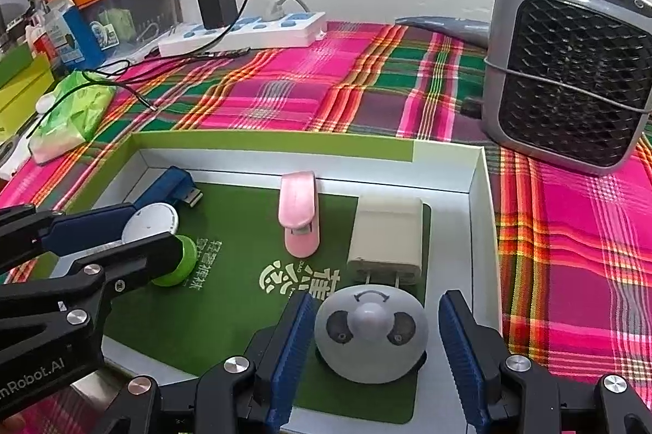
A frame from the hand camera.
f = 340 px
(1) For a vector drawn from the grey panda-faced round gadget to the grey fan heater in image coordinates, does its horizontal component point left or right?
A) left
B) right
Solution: B
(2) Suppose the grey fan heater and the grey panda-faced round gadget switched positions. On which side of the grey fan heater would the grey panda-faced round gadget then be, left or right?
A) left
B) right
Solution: B
